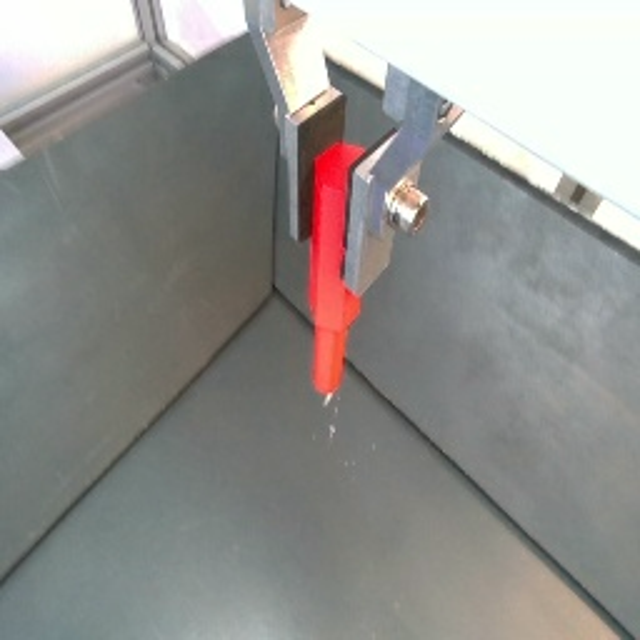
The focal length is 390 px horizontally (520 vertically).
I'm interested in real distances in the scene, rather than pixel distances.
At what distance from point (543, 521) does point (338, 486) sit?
18.4 cm

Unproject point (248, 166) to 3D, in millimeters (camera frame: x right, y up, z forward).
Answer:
(-70, 130, 432)

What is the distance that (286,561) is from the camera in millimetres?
341

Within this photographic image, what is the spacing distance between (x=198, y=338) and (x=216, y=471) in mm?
107

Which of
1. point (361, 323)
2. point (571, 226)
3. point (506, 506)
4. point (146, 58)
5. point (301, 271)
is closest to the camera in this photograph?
point (571, 226)

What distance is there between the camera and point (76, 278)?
0.345 meters

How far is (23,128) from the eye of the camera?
0.651 meters

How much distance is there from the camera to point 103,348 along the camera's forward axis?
36.0 cm

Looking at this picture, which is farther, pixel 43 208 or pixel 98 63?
pixel 98 63

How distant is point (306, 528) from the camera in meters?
0.354

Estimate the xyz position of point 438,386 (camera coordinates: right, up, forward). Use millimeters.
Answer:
(124, -47, 386)

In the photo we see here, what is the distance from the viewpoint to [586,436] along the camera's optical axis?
0.323m

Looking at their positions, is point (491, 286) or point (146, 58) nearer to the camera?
point (491, 286)

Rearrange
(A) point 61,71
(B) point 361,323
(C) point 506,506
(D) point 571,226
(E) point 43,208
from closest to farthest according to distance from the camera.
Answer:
1. (D) point 571,226
2. (E) point 43,208
3. (C) point 506,506
4. (B) point 361,323
5. (A) point 61,71

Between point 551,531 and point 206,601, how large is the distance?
0.303 metres

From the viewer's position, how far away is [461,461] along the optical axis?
37.8 centimetres

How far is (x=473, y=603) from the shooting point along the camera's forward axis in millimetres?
332

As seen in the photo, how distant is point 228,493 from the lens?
0.365 m

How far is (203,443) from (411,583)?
0.215m

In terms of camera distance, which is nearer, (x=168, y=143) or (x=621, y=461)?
(x=621, y=461)

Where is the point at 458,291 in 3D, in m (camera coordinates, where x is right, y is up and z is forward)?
(0.136, 0.022, 0.364)

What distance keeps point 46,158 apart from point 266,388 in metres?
0.252

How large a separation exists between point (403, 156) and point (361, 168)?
0.57 inches
